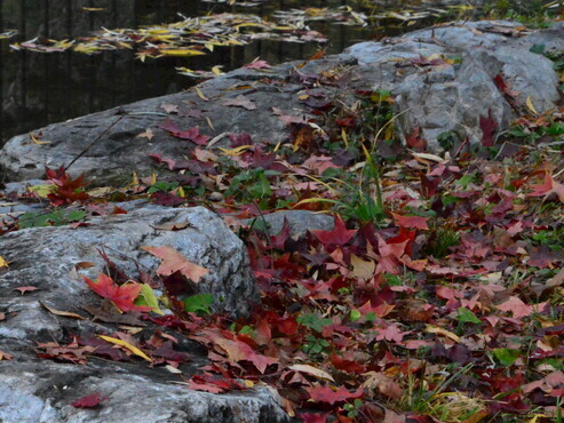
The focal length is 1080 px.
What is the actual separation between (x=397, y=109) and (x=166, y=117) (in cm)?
125

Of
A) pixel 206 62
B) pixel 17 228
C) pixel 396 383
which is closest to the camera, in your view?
pixel 396 383

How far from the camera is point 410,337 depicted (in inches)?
147

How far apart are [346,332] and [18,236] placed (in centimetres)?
116

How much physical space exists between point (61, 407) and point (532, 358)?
166 centimetres

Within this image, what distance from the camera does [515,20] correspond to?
7.99m

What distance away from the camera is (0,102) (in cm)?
755

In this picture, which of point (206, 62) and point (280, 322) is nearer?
point (280, 322)

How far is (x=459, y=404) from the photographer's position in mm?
3253

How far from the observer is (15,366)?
110 inches

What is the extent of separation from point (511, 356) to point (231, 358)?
38.8 inches

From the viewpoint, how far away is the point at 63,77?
797cm

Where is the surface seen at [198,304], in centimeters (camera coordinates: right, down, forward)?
(-27, 30, 344)

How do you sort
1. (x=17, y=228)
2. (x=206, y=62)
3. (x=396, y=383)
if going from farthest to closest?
(x=206, y=62)
(x=17, y=228)
(x=396, y=383)

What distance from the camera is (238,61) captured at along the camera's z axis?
325 inches

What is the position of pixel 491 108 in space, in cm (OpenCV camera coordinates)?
(111, -55, 582)

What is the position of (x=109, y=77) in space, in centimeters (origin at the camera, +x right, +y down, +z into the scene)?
(-127, -98, 796)

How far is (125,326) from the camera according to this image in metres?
3.17

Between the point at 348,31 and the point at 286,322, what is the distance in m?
5.80

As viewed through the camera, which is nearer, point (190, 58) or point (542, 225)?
point (542, 225)

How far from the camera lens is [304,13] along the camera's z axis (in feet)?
31.3

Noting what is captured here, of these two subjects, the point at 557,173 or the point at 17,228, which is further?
the point at 557,173

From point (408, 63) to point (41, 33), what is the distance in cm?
372
